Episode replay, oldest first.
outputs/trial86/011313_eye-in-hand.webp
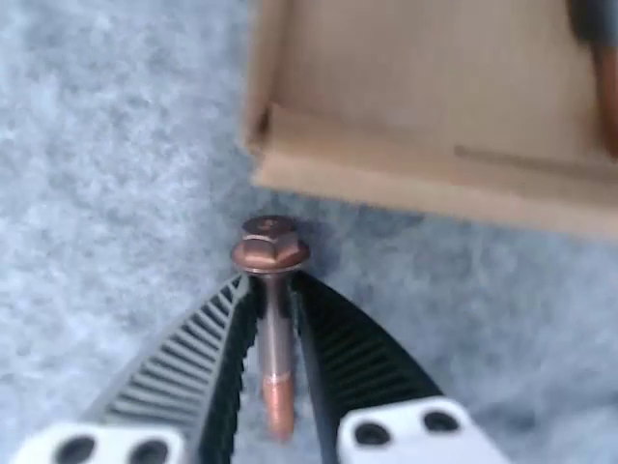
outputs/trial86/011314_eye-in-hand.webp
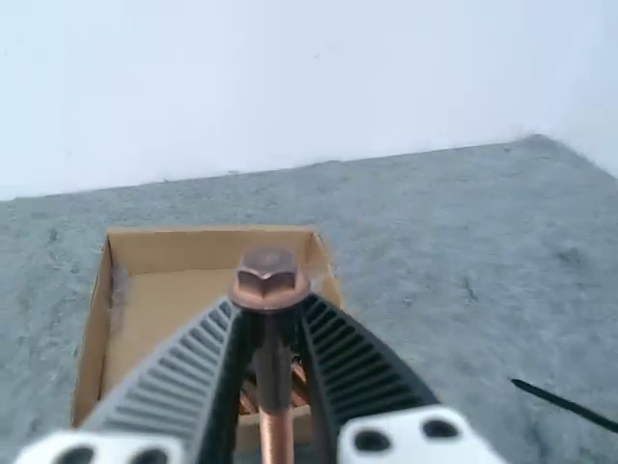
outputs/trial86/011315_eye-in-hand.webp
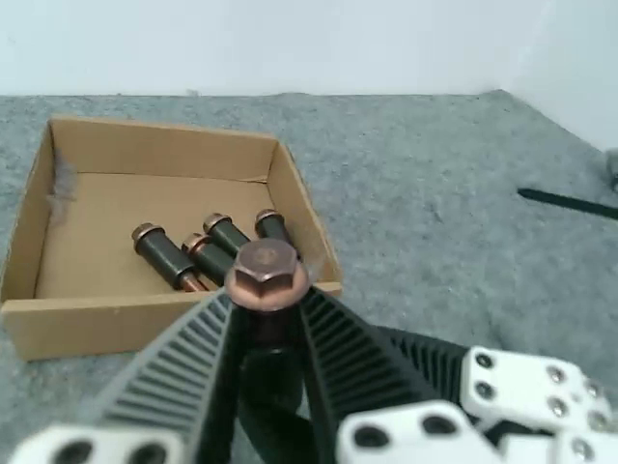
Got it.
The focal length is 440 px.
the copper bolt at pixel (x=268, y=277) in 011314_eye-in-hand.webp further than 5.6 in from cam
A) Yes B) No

B) No

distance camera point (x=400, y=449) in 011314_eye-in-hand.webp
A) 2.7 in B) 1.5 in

A) 2.7 in

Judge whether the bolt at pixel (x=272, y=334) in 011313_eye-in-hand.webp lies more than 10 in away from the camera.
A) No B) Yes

A) No

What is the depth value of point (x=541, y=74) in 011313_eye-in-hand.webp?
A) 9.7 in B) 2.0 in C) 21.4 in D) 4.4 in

D) 4.4 in

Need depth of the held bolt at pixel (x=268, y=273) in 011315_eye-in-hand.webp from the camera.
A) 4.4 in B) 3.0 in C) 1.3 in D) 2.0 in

A) 4.4 in

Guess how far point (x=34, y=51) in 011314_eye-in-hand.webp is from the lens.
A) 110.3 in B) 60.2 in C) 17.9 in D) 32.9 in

C) 17.9 in

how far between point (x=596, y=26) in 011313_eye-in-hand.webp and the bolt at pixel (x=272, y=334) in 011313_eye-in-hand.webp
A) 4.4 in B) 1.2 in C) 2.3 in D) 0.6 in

A) 4.4 in

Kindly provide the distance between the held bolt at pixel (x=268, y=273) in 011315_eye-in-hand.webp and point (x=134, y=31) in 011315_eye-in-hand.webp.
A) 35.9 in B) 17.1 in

B) 17.1 in

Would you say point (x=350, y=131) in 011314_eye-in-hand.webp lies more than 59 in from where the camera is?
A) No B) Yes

A) No

